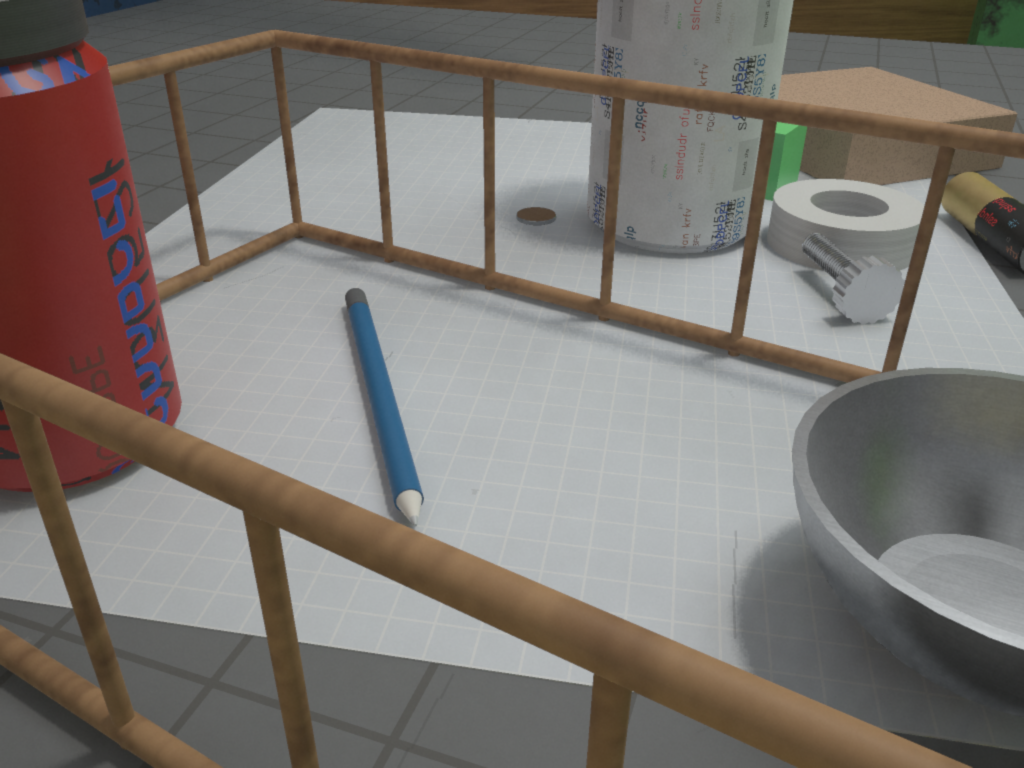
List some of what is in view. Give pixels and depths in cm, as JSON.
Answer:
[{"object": "pen", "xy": [385, 409], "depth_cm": 26.5}, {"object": "bolt", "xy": [857, 281], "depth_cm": 31.9}]

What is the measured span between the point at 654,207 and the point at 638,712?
0.769ft

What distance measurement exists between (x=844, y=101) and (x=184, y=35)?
569mm

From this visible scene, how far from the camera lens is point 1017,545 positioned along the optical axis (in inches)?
8.71

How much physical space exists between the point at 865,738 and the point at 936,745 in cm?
12.0

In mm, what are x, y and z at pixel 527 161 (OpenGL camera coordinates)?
(8, 121, -489)

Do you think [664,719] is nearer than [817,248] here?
Yes

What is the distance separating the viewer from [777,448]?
0.864ft

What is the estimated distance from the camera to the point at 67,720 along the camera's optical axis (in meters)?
0.18

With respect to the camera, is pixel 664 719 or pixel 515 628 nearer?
pixel 515 628

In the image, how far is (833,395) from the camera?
21.6 centimetres

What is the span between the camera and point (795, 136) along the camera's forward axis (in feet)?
1.43

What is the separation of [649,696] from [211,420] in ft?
0.70

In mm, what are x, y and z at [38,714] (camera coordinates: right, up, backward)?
(-96, -67, -183)

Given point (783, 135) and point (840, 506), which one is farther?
point (783, 135)

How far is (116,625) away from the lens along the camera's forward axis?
0.20 metres

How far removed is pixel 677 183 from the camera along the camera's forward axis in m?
0.36

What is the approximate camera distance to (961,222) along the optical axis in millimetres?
406
